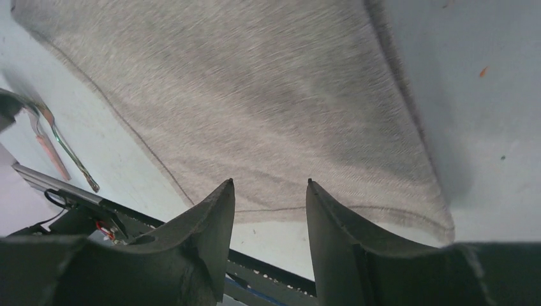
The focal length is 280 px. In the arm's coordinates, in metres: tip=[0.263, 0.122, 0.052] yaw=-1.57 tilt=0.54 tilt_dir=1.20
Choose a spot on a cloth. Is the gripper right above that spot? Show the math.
Cloth: pixel (252, 87)
Where the gripper would land: (301, 142)
Gap right in the picture: about -0.035 m
Gap up in the picture: about 0.031 m
Picture right, in the arm's axes = (cos(yaw), sin(yaw)) = (cos(-1.57), sin(-1.57)) = (0.001, -1.000)
Picture up, in the arm's axes = (-sin(yaw), cos(yaw)) = (1.000, 0.001)
Move = gap right * picture right + gap up * picture up = -0.035 * (0.001, -1.000) + 0.031 * (1.000, 0.001) = (0.031, 0.035) m
Goal = tip + move = (0.263, 0.122) + (0.031, 0.035) = (0.294, 0.157) m
Length of the move = sqrt(0.031^2 + 0.035^2) = 0.047 m
Lined up (within 0.02 m)? 0.047 >= 0.02, so no
